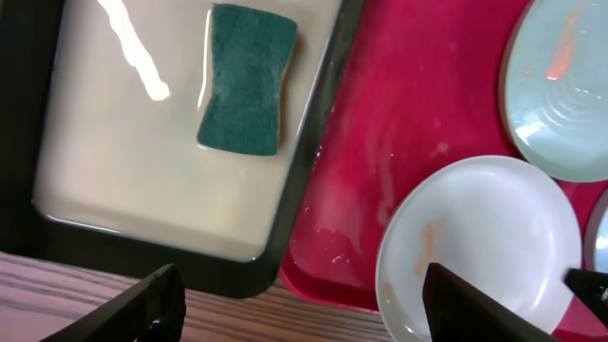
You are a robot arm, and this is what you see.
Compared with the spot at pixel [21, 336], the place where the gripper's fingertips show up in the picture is higher.
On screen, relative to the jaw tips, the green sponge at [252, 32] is higher.
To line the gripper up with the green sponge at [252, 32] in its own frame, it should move 3 centimetres to the left and 7 centimetres up.
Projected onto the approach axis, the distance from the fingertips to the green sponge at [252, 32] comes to 14 centimetres.
